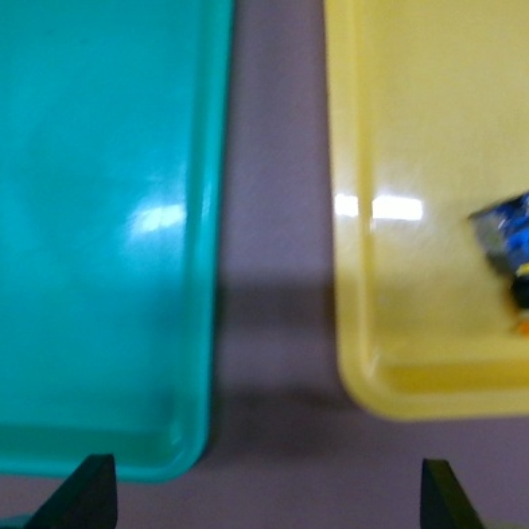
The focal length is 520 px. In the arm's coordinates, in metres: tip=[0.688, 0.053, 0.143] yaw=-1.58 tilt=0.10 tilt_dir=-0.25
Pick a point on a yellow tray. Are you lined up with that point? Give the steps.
Yellow tray: at (490, 78)
Spot straight below the gripper: (281, 377)
Offset right in the image ~ 0.123 m
Offset up in the image ~ 0.173 m
Image right, in the arm's axes = (cos(yaw), sin(yaw)) = (cos(-1.58), sin(-1.58)) = (-0.009, -1.000)
Image up, in the arm's axes = (-sin(yaw), cos(yaw)) = (1.000, -0.009)
Move = offset right * image right + offset up * image up = 0.123 * (-0.009, -1.000) + 0.173 * (1.000, -0.009) = (0.172, -0.125) m
Goal = tip + move = (0.688, 0.053) + (0.172, -0.125) = (0.860, -0.072) m
Distance to move = sqrt(0.172**2 + (-0.125)**2) = 0.213 m
Lined up (within 0.02 m)? 0.213 >= 0.02, so no
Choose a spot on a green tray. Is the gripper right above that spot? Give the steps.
Green tray: at (51, 90)
Spot straight below the gripper: (281, 377)
Offset right in the image ~ -0.130 m
Offset up in the image ~ 0.169 m
Image right, in the arm's axes = (cos(yaw), sin(yaw)) = (cos(-1.58), sin(-1.58)) = (-0.009, -1.000)
Image up, in the arm's axes = (-sin(yaw), cos(yaw)) = (1.000, -0.009)
Move = offset right * image right + offset up * image up = -0.130 * (-0.009, -1.000) + 0.169 * (1.000, -0.009) = (0.170, 0.128) m
Goal = tip + move = (0.688, 0.053) + (0.170, 0.128) = (0.858, 0.181) m
Distance to move = sqrt(0.170**2 + 0.128**2) = 0.213 m
Lined up (within 0.02 m)? 0.213 >= 0.02, so no
